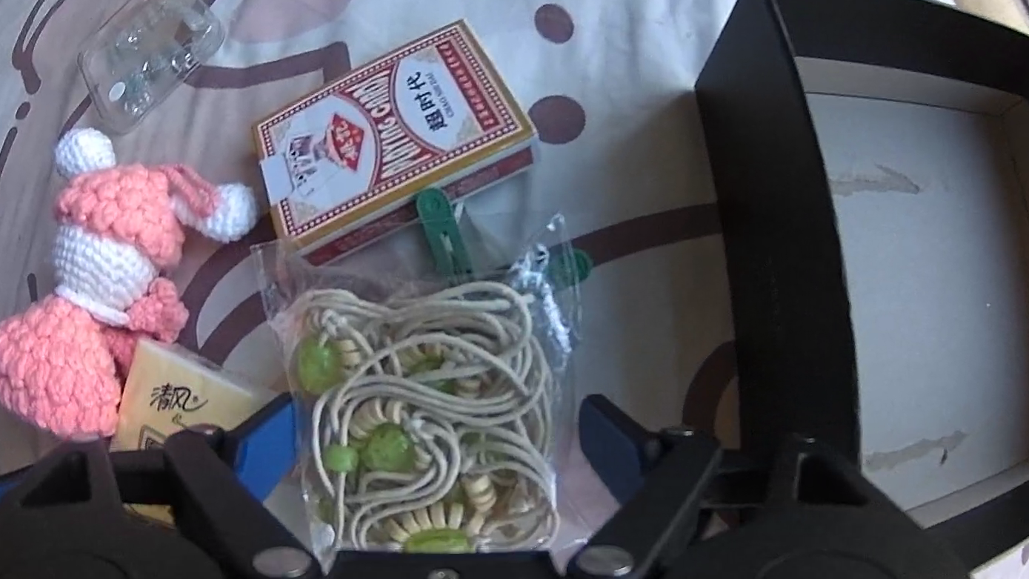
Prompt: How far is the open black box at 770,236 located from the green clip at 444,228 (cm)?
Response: 9.7 cm

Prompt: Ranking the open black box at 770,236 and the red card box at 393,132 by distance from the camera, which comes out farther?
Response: The red card box

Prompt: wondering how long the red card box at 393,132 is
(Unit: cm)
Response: 8.7 cm

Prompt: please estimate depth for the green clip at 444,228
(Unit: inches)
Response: 6.5 in

